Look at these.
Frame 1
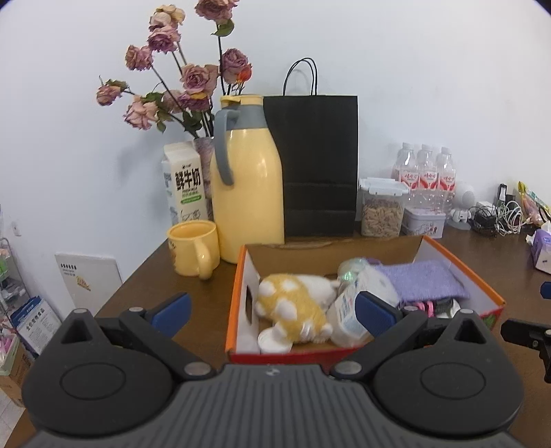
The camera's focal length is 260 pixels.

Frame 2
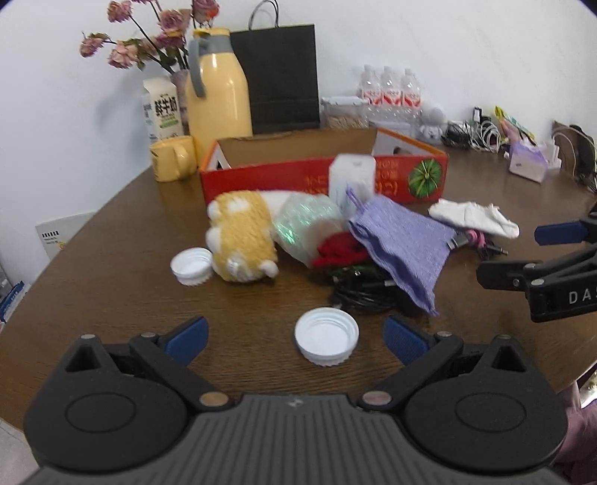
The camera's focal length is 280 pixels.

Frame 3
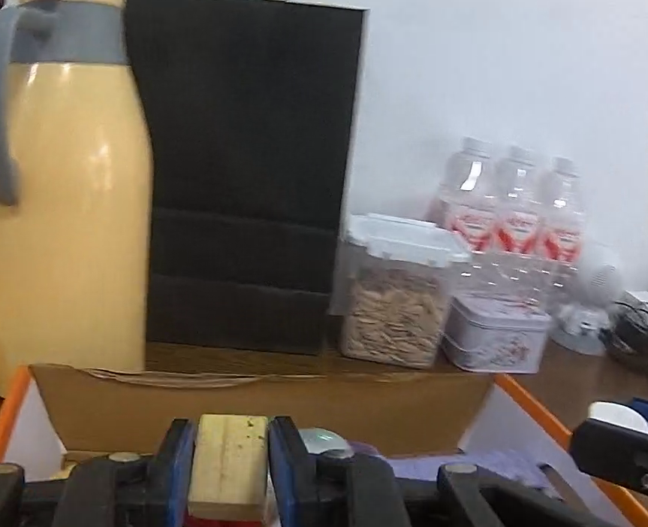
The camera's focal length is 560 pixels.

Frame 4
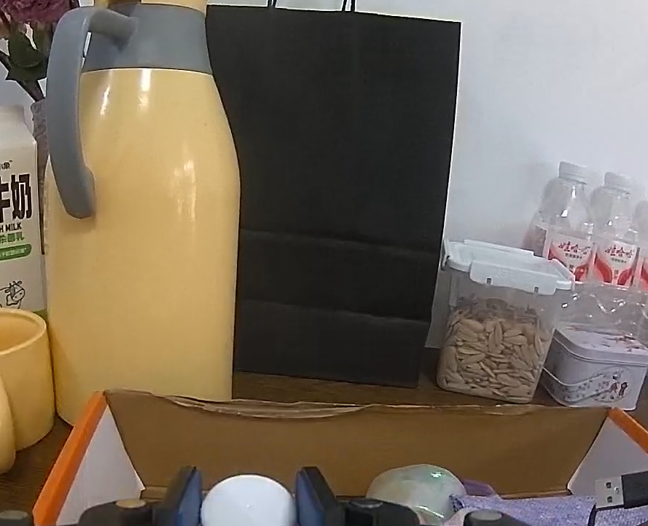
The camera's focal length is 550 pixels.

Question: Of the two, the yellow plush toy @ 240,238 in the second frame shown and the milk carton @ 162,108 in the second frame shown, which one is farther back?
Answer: the milk carton

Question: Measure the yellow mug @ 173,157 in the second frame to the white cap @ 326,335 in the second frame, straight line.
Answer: about 0.468 m

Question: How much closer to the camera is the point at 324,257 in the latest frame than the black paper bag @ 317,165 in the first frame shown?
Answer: 0.084 m

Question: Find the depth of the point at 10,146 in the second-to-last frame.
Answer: about 0.311 m

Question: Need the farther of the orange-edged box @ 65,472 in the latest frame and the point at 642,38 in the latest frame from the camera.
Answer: the point at 642,38 in the latest frame

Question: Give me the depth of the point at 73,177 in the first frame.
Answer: about 0.729 m

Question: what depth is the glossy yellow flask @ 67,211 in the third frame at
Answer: about 0.337 m

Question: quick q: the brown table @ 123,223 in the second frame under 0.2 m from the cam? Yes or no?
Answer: no

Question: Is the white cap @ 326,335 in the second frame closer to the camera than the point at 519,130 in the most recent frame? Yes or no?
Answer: yes

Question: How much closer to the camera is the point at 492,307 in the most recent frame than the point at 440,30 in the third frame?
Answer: 0.126 m

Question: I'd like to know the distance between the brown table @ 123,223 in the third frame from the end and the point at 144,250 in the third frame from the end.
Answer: about 0.119 m

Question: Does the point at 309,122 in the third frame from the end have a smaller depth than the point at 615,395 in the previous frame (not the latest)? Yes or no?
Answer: no

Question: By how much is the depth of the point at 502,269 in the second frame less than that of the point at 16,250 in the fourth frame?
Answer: 0.267 m

